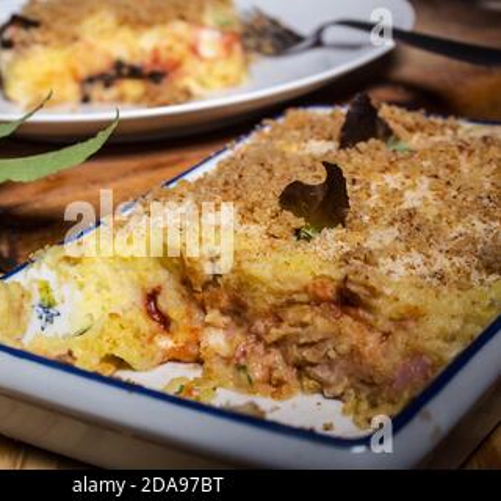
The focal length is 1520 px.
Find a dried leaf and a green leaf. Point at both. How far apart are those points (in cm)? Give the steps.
Dried leaf: pixel (318, 201), depth ≈ 74.3 cm
Green leaf: pixel (32, 162), depth ≈ 80.5 cm
Offset across the image ≈ 14.7 cm
Depth offset = 80.5 − 74.3 = 6.2 cm
Distance = √(offset across the image² + depth offset²) = √(14.7² + 6.2²) = 16.0 cm
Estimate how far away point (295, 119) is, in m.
0.892
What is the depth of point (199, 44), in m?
1.114
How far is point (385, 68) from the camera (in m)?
1.095
